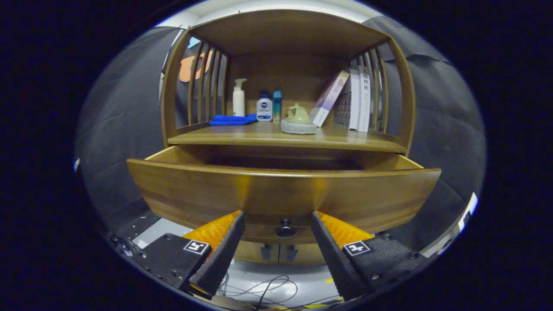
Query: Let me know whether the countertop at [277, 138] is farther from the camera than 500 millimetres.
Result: No
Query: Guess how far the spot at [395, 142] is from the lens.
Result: 256 millimetres
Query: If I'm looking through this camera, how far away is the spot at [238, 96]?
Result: 443 millimetres
